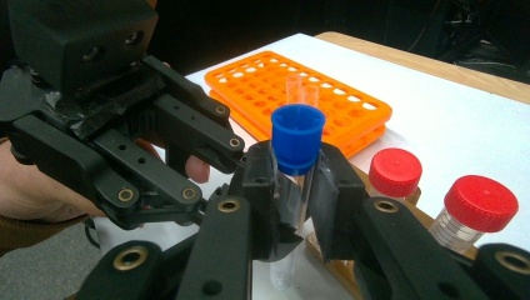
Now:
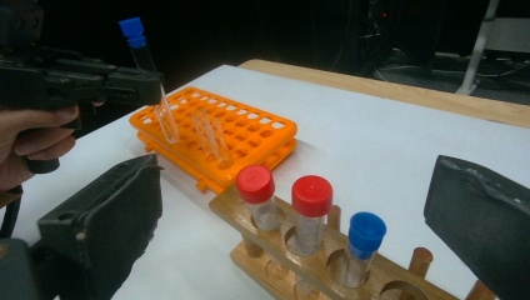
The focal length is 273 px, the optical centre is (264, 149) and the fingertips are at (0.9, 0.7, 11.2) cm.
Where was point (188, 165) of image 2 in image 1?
[262, 133]
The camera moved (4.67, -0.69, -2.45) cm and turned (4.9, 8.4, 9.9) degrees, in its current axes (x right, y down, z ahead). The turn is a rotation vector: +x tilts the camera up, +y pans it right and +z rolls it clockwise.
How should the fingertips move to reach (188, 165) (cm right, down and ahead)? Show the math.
Match in image 1: (262, 133)
Lens distortion: small
Corrected for the turn = (262, 133) rotated by (-4.9, -8.4, -9.9) degrees = (221, 160)
Disparity in x = 221 - 188 = 33 px
Pixels from centre = 221 - 264 = -43 px
Depth = (focal length * move right - pixels from centre * move ahead) / disparity = (273 * 4.67 - (-43) * (-2.45)) / 33 = (1274.91 - 105.35) / 33 = 1169.56 / 33 = 35.4 cm
Right of the camera = (x - centre x) * depth / focal length = (188 - 264) * 35.4 / 273 = -9.9 cm
Down from the camera = (y - centre y) * depth / focal length = (165 - 149) * 35.4 / 273 = 2.1 cm
From the fingertips = (right, down, depth) - fingertips = (-9.9, 2.1, 35.4) - (0.9, 0.7, 11.2) = (-10.8, 1.4, 24.2) cm
Is that point where the fingertips would close? no
